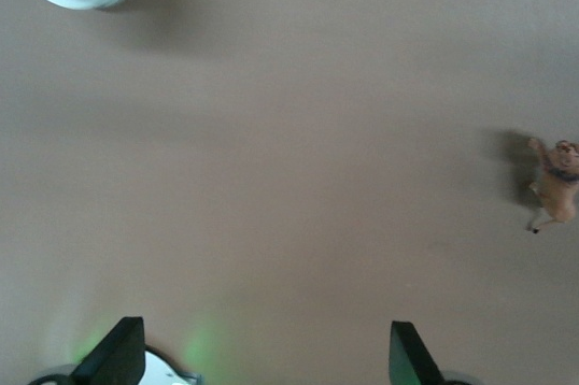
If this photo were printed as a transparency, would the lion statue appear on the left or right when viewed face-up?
right
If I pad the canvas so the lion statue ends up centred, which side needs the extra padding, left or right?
right
